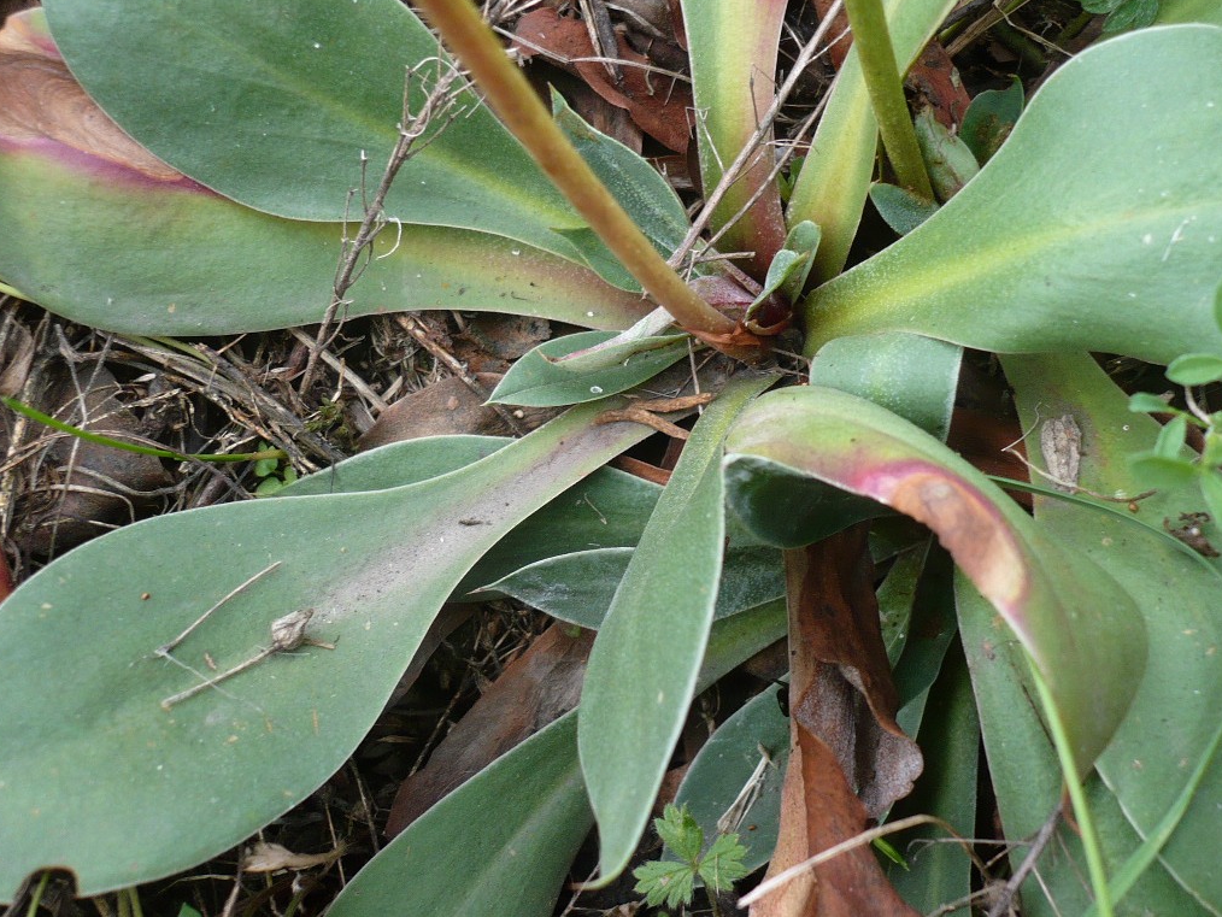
(1) In terms of depth, which comes first from the camera: the small green seedling at (691, 860) or the broad spoon-shaped leaf at (186, 230)?
Solution: The small green seedling
(2) distance from the small green seedling at (691, 860) to the brown fallen leaf at (500, 718) in cm?
Solution: Around 5.3 cm
(3) In this image, is the small green seedling at (691, 860) narrower than 0.8 cm? (yes/no)
Solution: No
(4) What's the distance from my viewpoint to the brown fallen leaf at (500, 718) in cm?
Solution: Around 26.8 cm
